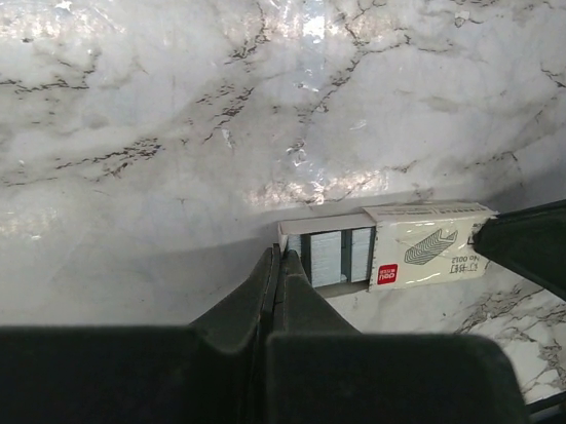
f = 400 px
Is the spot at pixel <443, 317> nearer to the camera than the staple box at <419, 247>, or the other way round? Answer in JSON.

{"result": "staple box at <419, 247>"}

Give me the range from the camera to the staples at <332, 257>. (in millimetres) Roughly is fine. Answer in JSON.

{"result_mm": 150}

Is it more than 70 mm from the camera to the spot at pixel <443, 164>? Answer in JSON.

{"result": true}

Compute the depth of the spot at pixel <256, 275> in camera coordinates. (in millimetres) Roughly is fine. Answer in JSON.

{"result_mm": 114}

